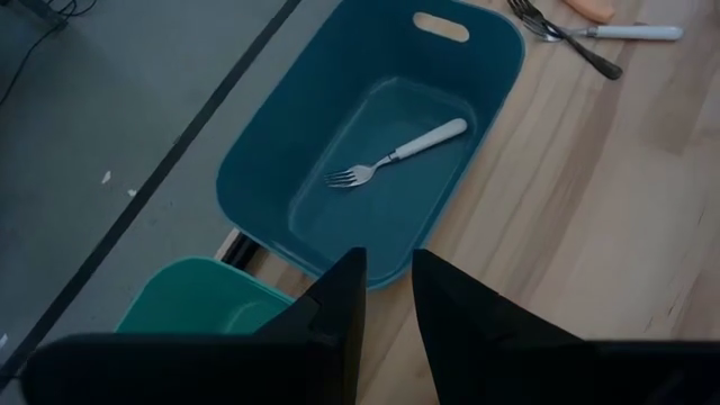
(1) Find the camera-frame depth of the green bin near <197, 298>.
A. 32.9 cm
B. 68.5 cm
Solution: A. 32.9 cm
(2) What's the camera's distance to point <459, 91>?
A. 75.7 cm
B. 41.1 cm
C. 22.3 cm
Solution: B. 41.1 cm
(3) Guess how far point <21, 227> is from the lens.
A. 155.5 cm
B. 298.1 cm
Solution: A. 155.5 cm
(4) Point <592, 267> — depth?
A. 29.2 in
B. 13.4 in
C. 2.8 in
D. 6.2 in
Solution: B. 13.4 in
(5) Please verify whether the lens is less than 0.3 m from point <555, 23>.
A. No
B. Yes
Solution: A. No
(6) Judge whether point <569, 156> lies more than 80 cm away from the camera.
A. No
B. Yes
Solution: A. No
